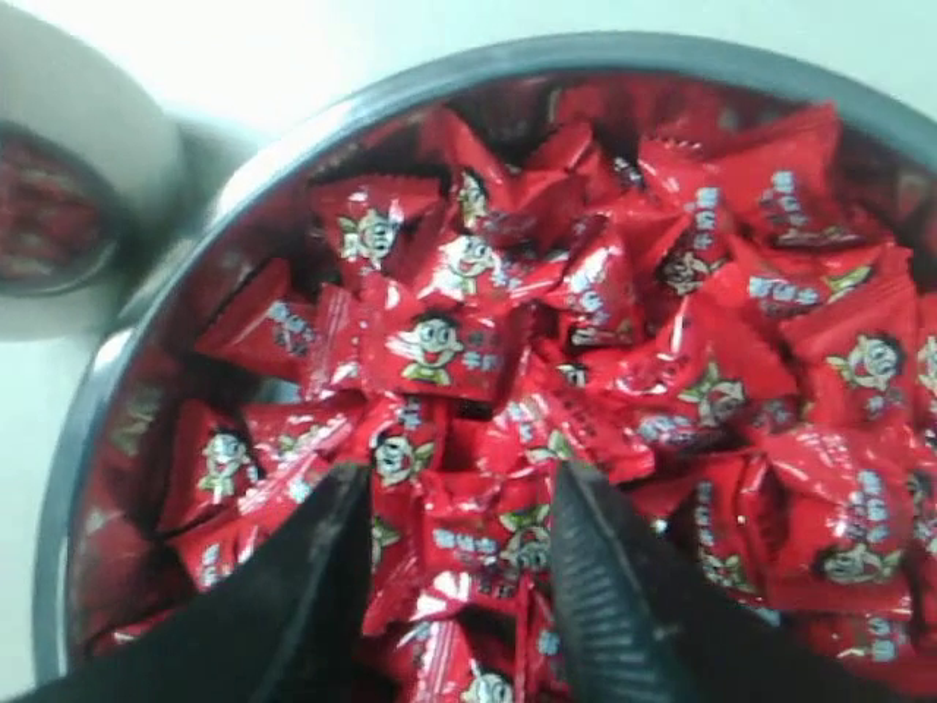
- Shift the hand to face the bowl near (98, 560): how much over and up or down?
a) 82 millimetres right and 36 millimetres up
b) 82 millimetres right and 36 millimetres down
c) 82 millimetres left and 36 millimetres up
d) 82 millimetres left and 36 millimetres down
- d
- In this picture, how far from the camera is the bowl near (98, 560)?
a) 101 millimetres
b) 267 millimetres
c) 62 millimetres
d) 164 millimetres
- d
